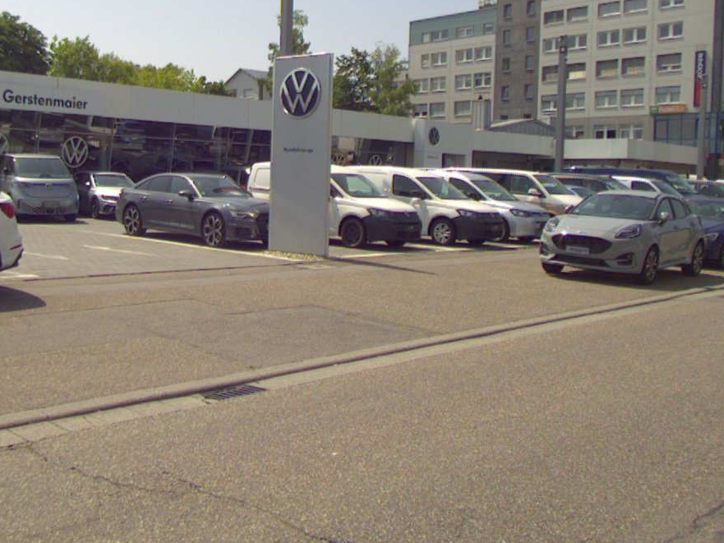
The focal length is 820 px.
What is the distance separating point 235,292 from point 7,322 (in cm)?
348

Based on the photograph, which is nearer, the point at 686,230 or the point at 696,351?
the point at 696,351

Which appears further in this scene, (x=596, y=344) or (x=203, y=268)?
(x=203, y=268)

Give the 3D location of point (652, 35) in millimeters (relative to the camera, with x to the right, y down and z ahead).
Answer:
(27840, -22452, 85717)

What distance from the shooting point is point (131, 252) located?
14670 millimetres

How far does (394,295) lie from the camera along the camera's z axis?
1136 centimetres

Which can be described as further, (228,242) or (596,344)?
(228,242)

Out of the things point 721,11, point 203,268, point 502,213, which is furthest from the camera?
point 721,11

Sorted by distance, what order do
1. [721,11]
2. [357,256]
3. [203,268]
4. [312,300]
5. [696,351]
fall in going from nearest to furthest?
[696,351], [312,300], [203,268], [357,256], [721,11]

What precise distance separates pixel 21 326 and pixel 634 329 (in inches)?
266

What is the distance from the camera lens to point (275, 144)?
15.9 meters

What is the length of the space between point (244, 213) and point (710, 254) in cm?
960

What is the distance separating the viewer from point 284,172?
15768mm

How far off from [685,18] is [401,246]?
74744 millimetres

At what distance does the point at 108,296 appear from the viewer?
943cm

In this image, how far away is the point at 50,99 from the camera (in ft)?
81.0

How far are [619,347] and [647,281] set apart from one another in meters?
6.53

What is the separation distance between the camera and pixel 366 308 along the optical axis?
10.2 metres

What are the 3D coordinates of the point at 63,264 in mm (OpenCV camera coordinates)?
(-4614, -57, 12132)

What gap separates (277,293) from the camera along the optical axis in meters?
10.7

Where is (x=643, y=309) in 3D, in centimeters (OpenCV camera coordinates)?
(373, 46, 1226)

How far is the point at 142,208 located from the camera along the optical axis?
17859 mm

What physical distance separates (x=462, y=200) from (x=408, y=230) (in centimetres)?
218
